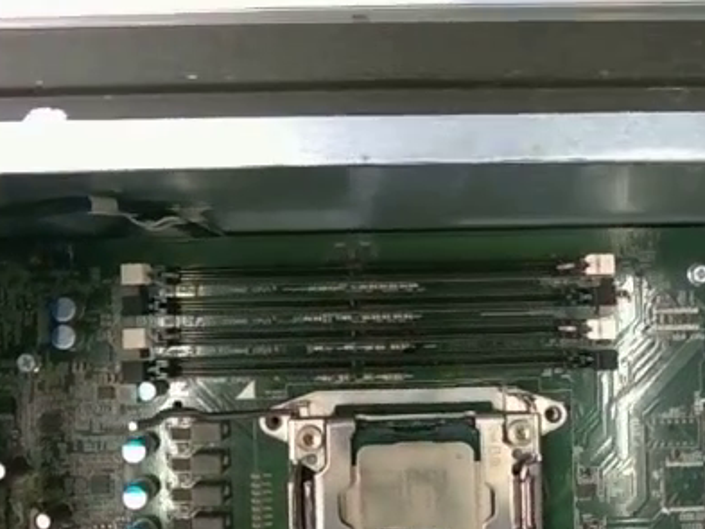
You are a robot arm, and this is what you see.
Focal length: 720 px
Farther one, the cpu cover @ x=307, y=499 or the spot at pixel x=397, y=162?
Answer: cpu cover @ x=307, y=499
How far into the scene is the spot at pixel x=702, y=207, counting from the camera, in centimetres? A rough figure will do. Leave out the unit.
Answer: 21
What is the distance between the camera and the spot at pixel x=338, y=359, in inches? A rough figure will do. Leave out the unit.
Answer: 9
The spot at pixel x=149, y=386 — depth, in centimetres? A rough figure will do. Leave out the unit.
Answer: 23
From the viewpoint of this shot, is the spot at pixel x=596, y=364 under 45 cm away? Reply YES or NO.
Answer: YES
